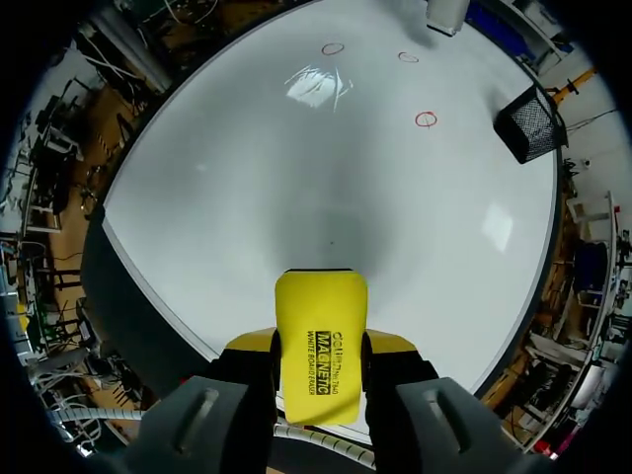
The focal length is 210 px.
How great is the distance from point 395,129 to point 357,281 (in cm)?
16.7

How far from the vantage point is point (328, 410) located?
8.8cm

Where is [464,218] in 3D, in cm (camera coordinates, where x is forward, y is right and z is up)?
(17.6, 14.7, 2.4)

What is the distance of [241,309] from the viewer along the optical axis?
0.174 meters

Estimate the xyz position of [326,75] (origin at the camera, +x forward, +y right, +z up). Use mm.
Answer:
(184, 6, 191)

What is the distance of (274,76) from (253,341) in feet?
0.858

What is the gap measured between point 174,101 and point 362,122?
0.848 ft

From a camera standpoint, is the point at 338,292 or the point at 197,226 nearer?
the point at 338,292

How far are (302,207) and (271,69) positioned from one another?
187mm

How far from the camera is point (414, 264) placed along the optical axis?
175mm

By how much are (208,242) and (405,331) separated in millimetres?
203

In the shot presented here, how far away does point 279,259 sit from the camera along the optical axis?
0.176 m

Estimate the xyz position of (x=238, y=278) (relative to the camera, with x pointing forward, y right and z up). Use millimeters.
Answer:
(175, -74, -33)

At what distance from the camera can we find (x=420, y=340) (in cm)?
17.2

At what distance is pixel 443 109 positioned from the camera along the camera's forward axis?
0.182 m

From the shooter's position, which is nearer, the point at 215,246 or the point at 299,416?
the point at 299,416

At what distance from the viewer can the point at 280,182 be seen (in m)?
0.178

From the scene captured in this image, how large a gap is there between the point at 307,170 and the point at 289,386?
0.166 m

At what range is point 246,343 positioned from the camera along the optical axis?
0.081 metres

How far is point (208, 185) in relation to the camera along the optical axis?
0.179 metres

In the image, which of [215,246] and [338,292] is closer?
[338,292]
